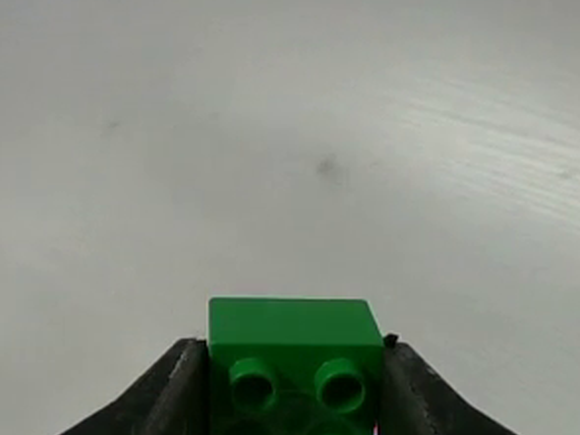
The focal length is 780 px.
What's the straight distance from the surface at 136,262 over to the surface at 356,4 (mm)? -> About 229 mm.
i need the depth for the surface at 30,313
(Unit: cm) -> About 59.5 cm.
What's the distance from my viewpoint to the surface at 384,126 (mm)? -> About 459 mm.
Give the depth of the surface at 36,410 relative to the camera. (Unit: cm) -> About 57.0 cm.
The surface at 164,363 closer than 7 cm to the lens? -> No.
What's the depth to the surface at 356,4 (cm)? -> About 48.8 cm.
